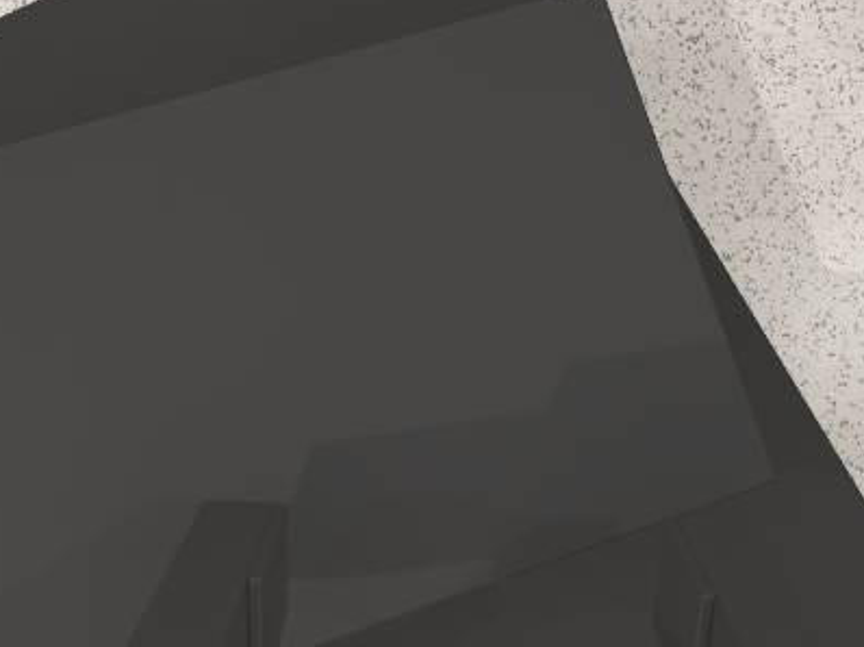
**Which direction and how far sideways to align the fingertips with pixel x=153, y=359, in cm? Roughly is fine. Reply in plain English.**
I'd say 6 cm to the left.

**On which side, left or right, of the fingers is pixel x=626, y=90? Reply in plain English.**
It's right for pixel x=626, y=90.

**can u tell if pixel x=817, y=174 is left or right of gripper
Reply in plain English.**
Going by the photo, right.

